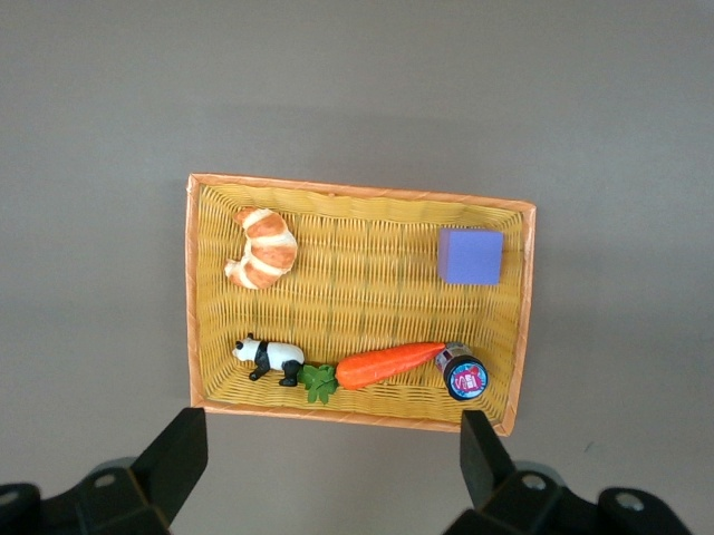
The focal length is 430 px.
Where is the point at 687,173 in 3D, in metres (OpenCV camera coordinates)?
(0.415, -0.126, 0.543)

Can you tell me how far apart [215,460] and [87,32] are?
0.573 metres

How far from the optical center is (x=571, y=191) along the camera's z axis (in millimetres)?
547

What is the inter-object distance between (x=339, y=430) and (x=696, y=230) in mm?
539

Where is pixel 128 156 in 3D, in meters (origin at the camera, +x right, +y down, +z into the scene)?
(-0.290, -0.145, 0.538)

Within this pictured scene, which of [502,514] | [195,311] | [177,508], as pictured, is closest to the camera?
[502,514]

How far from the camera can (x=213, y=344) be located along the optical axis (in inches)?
21.25

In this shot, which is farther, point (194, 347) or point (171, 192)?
point (171, 192)

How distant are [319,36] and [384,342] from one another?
1.277 feet

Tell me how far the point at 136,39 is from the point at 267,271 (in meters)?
0.323

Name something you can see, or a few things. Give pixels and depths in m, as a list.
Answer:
- tray (194, 290): 0.502 m

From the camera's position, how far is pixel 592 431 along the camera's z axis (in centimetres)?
59.6

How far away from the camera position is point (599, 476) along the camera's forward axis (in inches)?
23.89

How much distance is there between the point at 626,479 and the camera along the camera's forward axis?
0.608 metres

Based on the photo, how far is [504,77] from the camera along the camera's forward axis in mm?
526

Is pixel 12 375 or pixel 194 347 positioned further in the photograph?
pixel 12 375

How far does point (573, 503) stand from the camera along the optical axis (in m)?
0.104

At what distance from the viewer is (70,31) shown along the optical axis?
51.6 centimetres
